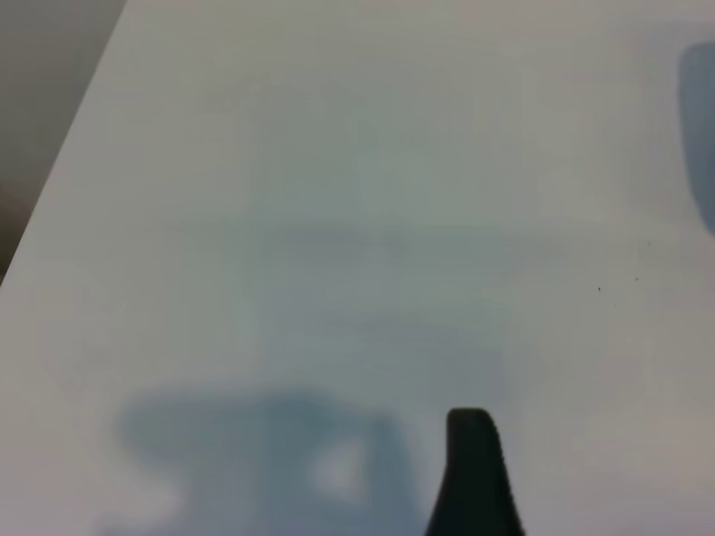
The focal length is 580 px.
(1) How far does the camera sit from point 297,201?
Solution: 0.266 m
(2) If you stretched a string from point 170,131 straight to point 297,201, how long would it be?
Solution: 0.078 m
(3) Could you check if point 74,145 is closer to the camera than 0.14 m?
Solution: nope
